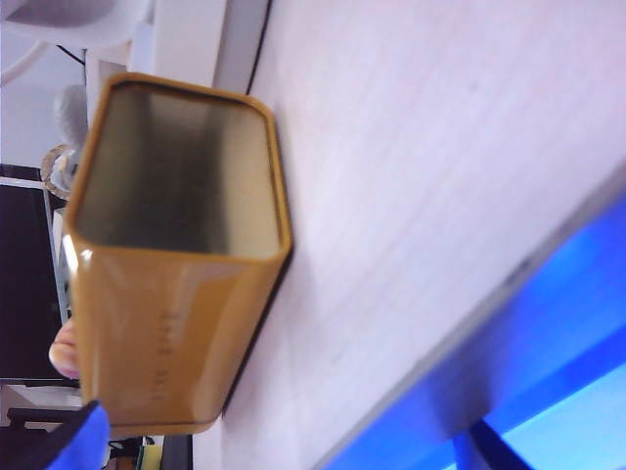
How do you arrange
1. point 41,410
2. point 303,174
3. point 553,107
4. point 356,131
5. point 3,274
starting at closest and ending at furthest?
1. point 553,107
2. point 356,131
3. point 303,174
4. point 3,274
5. point 41,410

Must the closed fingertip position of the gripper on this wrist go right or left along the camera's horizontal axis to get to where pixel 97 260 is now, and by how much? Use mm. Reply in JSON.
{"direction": "left", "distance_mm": 47}

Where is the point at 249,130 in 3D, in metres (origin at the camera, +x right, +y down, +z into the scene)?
(-0.025, -0.038, 0.164)

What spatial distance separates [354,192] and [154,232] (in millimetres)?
58

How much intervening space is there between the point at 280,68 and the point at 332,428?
13.6 cm

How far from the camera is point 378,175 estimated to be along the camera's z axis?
86 mm

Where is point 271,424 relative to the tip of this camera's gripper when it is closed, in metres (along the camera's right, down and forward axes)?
(-0.006, 0.022, 0.043)

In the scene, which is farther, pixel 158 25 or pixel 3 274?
pixel 3 274

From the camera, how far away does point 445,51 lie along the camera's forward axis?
0.227 ft

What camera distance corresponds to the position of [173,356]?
6.16 inches

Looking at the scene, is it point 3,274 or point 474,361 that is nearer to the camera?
point 474,361

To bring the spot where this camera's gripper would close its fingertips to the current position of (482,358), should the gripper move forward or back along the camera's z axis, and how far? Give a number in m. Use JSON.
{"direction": "back", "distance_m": 0.031}

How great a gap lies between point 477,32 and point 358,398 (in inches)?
2.55

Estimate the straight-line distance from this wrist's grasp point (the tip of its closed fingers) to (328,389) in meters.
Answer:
0.012

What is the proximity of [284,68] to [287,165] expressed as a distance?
1.81 inches

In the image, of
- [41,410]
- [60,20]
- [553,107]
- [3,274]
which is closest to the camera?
[553,107]

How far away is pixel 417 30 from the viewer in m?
0.078

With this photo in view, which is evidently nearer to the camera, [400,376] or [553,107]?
[553,107]

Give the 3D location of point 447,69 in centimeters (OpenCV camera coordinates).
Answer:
(2.0, -2.5, 6.8)

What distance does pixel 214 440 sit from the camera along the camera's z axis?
0.234 m

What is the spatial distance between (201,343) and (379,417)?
0.297 ft

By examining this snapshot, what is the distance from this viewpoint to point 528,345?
0.207ft

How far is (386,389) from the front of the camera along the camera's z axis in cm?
7.6

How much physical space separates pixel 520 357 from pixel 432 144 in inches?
1.36

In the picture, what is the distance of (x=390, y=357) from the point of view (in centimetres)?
7.5

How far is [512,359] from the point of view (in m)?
0.066

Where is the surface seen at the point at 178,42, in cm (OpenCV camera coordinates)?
(-6.6, -8.9, 21.0)
